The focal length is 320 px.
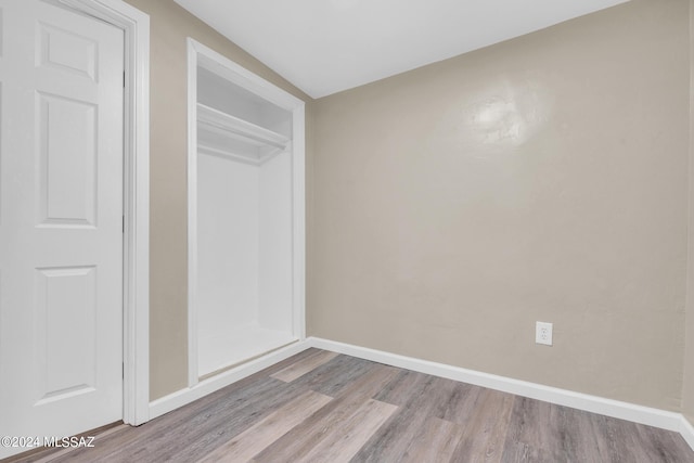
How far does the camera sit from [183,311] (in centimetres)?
179

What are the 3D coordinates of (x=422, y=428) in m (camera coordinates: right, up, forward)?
(0.38, -0.99, 1.58)

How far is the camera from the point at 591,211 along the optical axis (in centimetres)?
173

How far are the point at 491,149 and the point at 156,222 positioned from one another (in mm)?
2019

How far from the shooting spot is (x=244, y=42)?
2051 millimetres

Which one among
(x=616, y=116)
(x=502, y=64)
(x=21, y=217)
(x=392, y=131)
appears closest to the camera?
(x=21, y=217)

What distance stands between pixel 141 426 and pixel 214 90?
2.46 meters

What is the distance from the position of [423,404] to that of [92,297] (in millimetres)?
1800

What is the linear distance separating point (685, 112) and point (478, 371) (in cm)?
176

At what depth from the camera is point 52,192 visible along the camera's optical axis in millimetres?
1382

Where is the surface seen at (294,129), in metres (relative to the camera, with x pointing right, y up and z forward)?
(-0.45, 0.87, 2.68)

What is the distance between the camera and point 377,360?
241 cm

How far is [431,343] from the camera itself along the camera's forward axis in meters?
2.22

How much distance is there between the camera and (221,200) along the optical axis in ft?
9.48

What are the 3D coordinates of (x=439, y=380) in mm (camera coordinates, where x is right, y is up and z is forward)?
(623, -999, 2119)

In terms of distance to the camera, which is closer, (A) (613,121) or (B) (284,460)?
(B) (284,460)

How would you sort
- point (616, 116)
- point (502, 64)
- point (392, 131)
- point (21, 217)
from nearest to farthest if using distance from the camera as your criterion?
1. point (21, 217)
2. point (616, 116)
3. point (502, 64)
4. point (392, 131)

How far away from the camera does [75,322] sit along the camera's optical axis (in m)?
1.44

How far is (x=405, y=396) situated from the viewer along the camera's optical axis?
190 cm

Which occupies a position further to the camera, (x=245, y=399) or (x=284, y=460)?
(x=245, y=399)

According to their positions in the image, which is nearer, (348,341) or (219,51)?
(219,51)

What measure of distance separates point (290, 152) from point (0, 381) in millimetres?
2202

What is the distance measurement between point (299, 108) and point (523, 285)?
7.04ft
